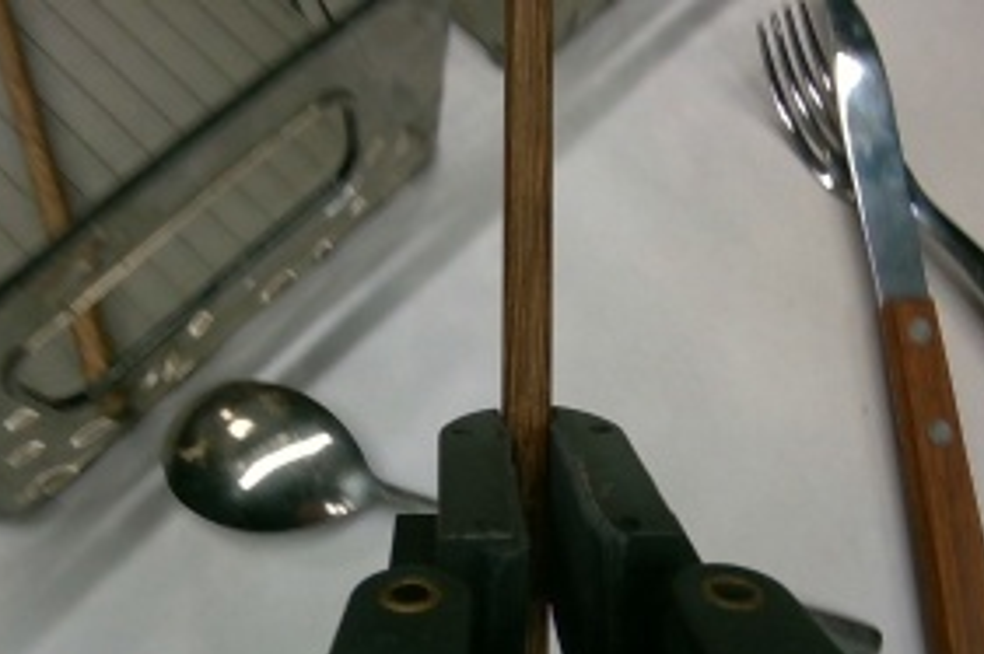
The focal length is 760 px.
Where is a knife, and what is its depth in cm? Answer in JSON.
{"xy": [964, 638], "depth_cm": 18.3}
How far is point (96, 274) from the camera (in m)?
0.130
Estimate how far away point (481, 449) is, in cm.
8.9
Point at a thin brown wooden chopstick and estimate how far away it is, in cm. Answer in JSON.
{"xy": [520, 288], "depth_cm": 8.6}
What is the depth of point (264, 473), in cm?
18.7
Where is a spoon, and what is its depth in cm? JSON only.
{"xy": [267, 473], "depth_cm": 18.7}
